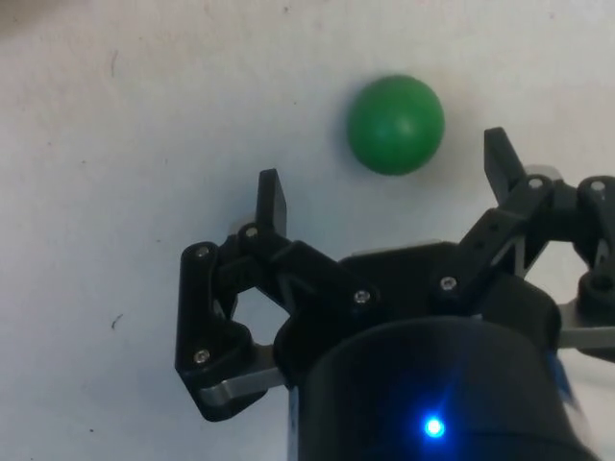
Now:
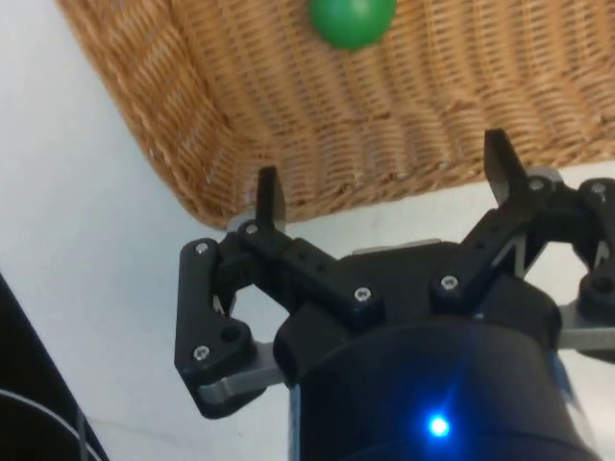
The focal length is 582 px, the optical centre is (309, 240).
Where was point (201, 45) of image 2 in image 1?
out of view
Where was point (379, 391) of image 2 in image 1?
on the gripper
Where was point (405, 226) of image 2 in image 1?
[158, 62]
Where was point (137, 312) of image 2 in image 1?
out of view
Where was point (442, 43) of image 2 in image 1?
out of view
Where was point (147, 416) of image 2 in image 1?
out of view
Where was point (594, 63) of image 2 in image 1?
out of view
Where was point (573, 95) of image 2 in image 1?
out of view
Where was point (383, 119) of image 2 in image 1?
out of view
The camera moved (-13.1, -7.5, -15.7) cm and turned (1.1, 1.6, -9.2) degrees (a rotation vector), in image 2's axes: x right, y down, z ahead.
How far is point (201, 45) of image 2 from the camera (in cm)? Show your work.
Match in image 1: out of view, so can't triangulate
Depth by eye ≈ 33.0 cm
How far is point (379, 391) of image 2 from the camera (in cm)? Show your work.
Match in image 1: it moves with the camera, so can't triangulate
Depth by eye ≈ 10.9 cm
